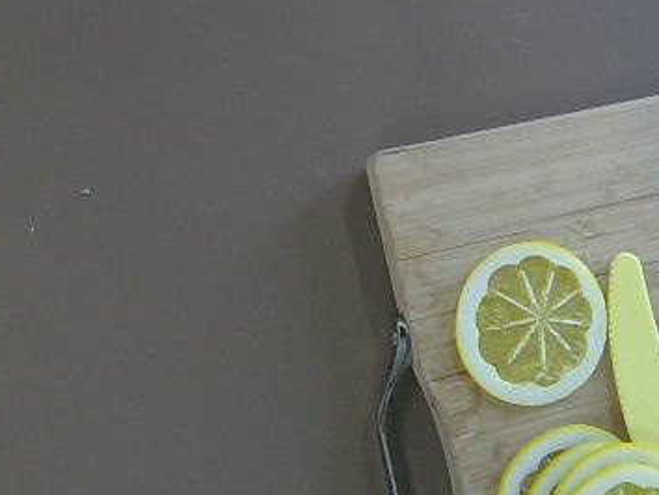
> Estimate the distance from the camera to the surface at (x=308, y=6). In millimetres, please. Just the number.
331
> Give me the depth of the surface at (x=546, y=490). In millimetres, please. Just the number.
305
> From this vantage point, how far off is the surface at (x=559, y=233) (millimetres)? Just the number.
321
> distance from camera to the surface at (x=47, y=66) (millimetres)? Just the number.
318
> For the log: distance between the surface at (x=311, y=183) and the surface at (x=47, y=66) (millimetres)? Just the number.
104
